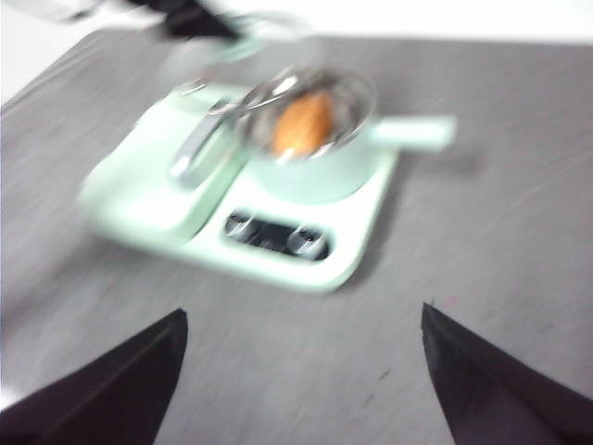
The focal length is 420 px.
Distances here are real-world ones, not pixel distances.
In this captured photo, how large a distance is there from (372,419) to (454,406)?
31.6 cm

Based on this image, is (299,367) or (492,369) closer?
(492,369)

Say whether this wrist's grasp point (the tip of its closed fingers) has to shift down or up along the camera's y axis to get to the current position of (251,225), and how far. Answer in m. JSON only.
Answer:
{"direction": "up", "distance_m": 0.025}

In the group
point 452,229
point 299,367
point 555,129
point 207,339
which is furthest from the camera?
point 555,129

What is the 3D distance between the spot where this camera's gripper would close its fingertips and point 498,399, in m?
0.056

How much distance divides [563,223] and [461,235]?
11.2 centimetres

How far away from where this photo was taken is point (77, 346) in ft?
1.589

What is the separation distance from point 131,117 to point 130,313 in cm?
40.7

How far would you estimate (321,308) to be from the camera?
46.2 cm

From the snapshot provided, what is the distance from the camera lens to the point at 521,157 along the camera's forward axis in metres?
0.546

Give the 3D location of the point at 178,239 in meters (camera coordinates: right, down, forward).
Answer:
(-0.144, 0.021, 0.481)

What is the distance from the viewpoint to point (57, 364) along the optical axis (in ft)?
1.556

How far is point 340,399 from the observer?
0.400m

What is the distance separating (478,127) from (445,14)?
0.264 m

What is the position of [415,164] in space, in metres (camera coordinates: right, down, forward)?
(0.152, -0.077, 0.570)

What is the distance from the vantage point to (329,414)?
393 millimetres

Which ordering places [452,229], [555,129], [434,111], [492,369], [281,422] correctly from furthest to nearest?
[434,111] > [555,129] > [452,229] > [281,422] > [492,369]

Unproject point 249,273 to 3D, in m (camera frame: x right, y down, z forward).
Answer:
(-0.061, 0.059, 0.472)

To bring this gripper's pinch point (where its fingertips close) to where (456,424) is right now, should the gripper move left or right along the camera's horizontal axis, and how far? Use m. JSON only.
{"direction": "right", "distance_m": 0.036}

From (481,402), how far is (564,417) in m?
0.021

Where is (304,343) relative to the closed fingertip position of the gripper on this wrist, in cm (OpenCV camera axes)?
(-0.1, 9.9, 31.7)

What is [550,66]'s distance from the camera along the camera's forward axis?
2.124ft

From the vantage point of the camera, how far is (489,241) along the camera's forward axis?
47.9cm

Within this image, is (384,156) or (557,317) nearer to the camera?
(557,317)

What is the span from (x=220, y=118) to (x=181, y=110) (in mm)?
113

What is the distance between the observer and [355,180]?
18.55 inches

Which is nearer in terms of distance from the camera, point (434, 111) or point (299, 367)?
point (299, 367)
